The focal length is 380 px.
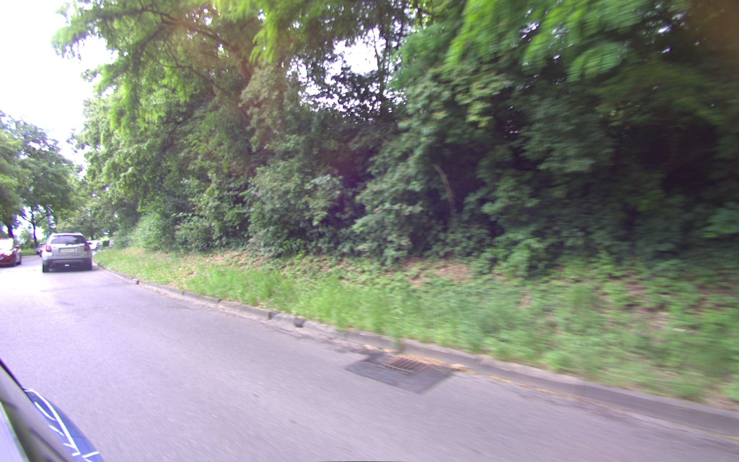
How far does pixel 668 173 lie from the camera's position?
5377mm

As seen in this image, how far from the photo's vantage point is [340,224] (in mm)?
9067

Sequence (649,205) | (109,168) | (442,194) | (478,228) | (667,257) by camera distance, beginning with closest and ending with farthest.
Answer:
(667,257) → (649,205) → (478,228) → (442,194) → (109,168)

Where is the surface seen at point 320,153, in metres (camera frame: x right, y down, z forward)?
(-1.02, -1.75, 9.06)

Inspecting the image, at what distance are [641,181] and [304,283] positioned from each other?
5.95 meters

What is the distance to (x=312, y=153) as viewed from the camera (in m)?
9.56

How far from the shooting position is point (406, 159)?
7.38 meters

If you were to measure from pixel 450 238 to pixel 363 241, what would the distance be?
207 cm

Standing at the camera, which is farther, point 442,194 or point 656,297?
point 442,194

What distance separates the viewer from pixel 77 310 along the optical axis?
7813mm

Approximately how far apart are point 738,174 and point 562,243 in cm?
275

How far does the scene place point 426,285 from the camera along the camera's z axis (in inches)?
253

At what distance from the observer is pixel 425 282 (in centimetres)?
659

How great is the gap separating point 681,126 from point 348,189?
5.96 m

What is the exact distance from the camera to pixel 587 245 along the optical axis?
573 cm

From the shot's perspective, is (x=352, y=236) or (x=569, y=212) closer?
(x=569, y=212)

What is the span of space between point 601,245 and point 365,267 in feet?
13.5

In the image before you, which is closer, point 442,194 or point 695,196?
point 695,196

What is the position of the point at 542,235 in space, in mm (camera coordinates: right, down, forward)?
(2779, 92, 5968)

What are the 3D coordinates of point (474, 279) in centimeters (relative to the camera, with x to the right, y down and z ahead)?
(174, 76, 605)

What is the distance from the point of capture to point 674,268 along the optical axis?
186 inches

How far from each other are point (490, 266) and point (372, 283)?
6.77 feet

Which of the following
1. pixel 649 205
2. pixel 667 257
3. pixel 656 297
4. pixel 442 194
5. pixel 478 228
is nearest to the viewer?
pixel 656 297
